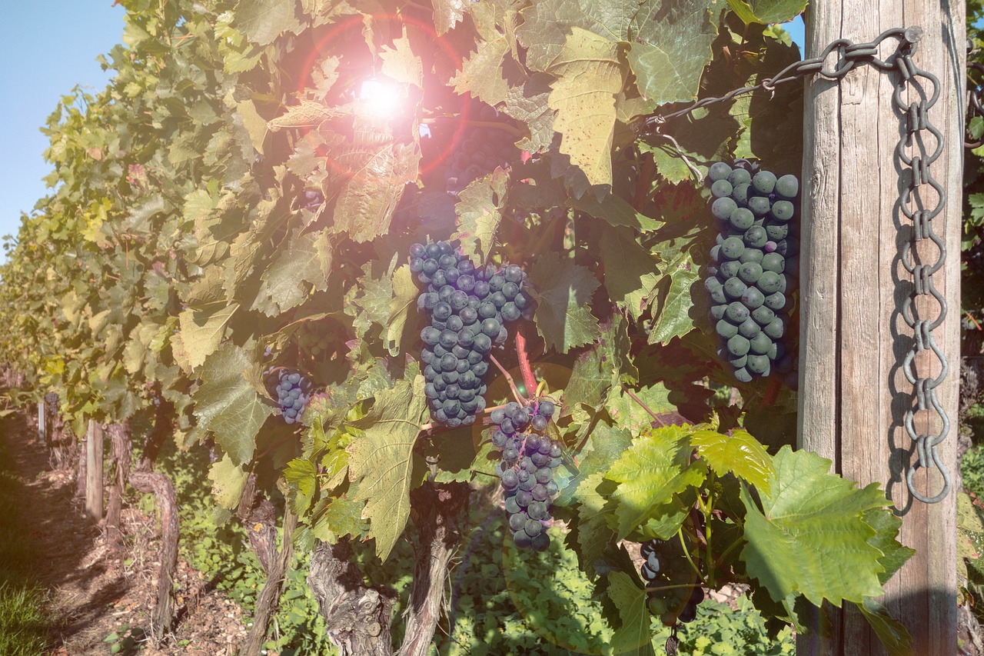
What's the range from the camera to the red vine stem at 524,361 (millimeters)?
739

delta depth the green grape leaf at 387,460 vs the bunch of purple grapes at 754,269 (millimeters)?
142

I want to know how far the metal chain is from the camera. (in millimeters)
565

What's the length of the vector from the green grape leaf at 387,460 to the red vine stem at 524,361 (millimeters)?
159

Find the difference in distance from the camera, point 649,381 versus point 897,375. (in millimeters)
188

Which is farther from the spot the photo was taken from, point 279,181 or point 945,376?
point 279,181

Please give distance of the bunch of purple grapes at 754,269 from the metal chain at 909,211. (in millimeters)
112

